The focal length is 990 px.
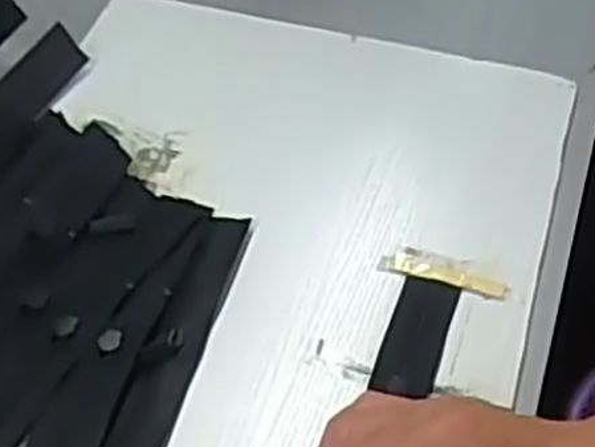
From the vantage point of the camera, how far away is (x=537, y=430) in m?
0.42

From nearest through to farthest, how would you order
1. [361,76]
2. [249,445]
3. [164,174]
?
[249,445]
[164,174]
[361,76]

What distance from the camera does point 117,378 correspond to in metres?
0.50

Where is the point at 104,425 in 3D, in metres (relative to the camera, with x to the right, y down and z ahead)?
(-0.091, 0.096, 0.487)

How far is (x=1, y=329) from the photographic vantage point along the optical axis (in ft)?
1.68

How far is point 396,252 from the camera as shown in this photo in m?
0.54

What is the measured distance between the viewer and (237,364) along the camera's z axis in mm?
509

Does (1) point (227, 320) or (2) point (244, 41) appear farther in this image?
(2) point (244, 41)

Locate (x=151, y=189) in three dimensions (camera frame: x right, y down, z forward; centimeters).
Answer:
(-8.1, -1.9, 58.5)

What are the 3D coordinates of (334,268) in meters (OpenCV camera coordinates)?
(0.020, 0.025, 0.539)

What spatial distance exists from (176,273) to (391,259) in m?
0.11

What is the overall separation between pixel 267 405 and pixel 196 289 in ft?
0.25

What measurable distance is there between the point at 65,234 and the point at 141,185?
5.9 centimetres

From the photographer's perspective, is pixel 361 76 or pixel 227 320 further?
pixel 361 76

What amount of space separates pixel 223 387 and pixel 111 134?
18.0cm

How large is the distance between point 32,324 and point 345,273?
159mm

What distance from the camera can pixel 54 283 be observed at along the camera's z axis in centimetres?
52.7

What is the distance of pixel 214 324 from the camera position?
0.52m

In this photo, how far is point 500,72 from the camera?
63.0 cm

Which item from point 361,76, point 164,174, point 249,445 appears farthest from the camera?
point 361,76

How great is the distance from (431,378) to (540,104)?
0.23 meters

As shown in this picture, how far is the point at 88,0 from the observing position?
0.86m
